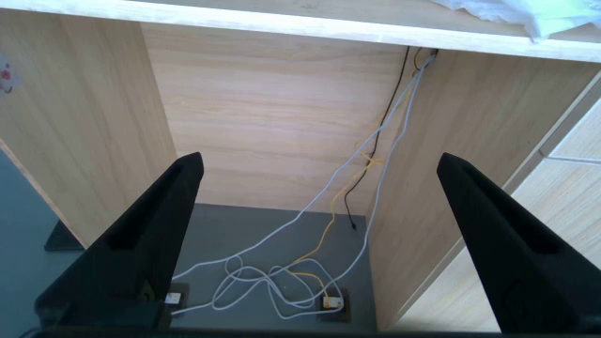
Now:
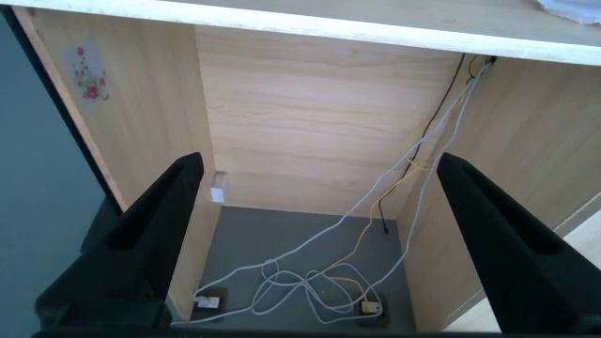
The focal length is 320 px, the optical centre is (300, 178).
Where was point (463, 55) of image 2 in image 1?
[408, 48]
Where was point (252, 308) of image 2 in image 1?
[212, 303]
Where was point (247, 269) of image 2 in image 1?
[211, 265]
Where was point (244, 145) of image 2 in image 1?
[205, 142]
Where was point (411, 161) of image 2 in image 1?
[367, 156]
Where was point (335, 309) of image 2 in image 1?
[296, 304]
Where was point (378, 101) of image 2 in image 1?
[331, 96]
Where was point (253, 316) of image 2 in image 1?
[213, 312]
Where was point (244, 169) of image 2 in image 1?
[208, 165]
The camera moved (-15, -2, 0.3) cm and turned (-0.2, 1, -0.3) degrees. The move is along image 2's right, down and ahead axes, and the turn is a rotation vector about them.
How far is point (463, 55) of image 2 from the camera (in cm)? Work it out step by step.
In image 1: (408, 48)
Lens distortion: small
Without the rotation = (408, 48) rotated by (0.2, -1, 0.3) degrees = (403, 48)
Disparity in x = 403 − 463 = -60 px
Pixels from centre = 403 − 300 = 103 px
Depth = (focal length × move right − pixels from centre × move ahead) / disparity = (320 × (-15) − 103 × 0.3) / (-60) = (-4800 − 30.9) / (-60) = -4830.9 / (-60) = 80.5 cm
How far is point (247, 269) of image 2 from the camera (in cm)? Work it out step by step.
In image 1: (211, 265)
Lens distortion: small
Without the rotation = (211, 265) rotated by (0.2, -1, 0.3) degrees = (205, 264)
Disparity in x = 205 − 247 = -42 px
Pixels from centre = 205 − 300 = -95 px
Depth = (focal length × move right − pixels from centre × move ahead) / disparity = (320 × (-15) − (-95) × 0.3) / (-42) = (-4800 − (-28.5)) / (-42) = -4771.5 / (-42) = 113.6 cm
